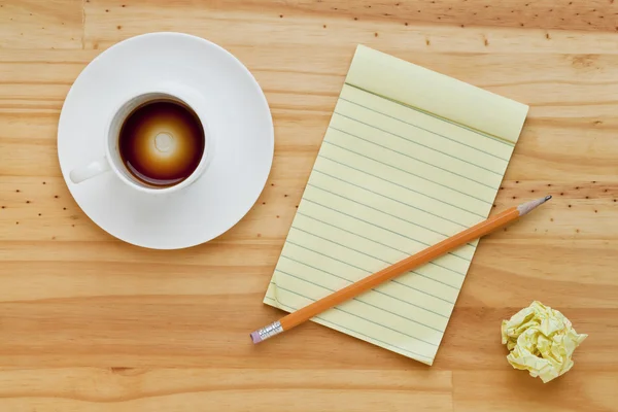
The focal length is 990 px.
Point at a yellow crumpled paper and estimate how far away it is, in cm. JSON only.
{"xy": [541, 341], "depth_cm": 57.0}
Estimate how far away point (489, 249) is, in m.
0.59
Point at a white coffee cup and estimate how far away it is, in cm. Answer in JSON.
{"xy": [114, 145], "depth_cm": 53.3}
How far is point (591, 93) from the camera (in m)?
0.59
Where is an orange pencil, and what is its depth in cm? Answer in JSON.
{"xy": [395, 270], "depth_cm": 57.4}
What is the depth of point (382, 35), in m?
0.58
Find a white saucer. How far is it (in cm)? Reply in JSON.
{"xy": [222, 119], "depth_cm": 55.5}
